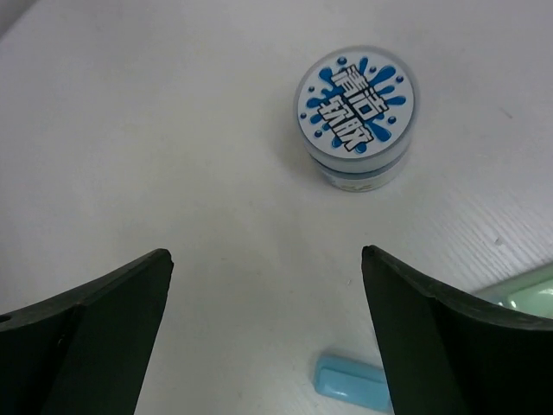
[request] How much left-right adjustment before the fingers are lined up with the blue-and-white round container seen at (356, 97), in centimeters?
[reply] 5 centimetres to the right
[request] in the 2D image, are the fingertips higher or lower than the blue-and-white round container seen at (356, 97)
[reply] lower
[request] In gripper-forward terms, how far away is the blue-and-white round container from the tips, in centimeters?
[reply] 7 centimetres
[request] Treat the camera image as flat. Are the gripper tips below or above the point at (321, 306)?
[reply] above
